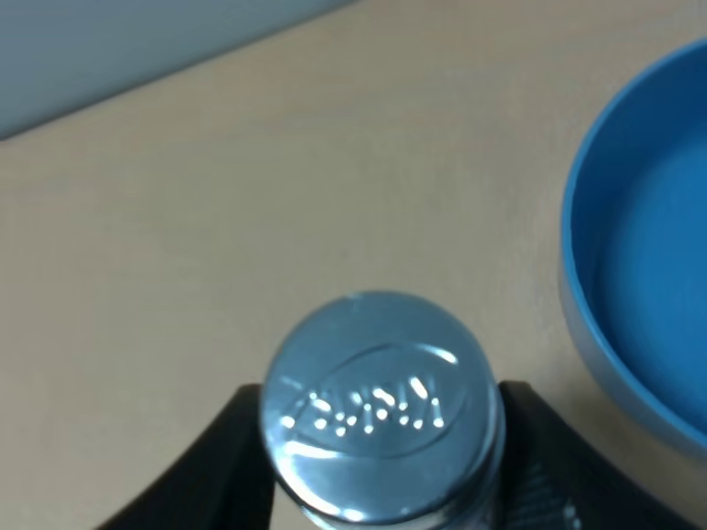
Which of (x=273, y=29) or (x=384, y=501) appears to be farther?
(x=273, y=29)

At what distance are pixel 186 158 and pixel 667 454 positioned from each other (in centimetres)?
20.4

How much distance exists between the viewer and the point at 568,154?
0.815ft

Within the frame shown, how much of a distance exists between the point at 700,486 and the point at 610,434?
2.7 centimetres

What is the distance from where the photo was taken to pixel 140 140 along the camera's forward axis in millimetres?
286

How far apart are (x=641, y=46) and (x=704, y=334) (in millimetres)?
120

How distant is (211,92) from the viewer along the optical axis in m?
0.291

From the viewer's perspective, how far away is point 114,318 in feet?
0.816

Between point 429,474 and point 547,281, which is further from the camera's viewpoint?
point 547,281

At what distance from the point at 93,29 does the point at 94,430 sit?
163 millimetres

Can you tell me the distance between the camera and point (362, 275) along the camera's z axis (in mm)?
240

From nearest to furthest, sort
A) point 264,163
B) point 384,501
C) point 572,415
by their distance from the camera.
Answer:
point 384,501, point 572,415, point 264,163

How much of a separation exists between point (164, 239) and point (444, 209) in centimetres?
10.8

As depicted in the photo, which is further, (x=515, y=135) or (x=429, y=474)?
(x=515, y=135)

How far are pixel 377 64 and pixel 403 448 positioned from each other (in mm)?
220

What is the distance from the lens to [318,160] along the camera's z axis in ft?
0.872

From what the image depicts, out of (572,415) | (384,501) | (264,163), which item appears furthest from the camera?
(264,163)

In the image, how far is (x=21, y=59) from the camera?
11.13 inches

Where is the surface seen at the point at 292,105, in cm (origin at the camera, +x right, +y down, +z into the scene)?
(-2.5, -6.5, 28.1)

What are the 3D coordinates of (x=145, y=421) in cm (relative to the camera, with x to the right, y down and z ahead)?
(-7.0, 5.4, 22.8)

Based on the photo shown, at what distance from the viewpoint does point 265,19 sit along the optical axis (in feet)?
0.985

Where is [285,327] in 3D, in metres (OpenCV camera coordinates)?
(-0.023, 0.024, 0.235)

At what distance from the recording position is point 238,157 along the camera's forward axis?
0.273 m
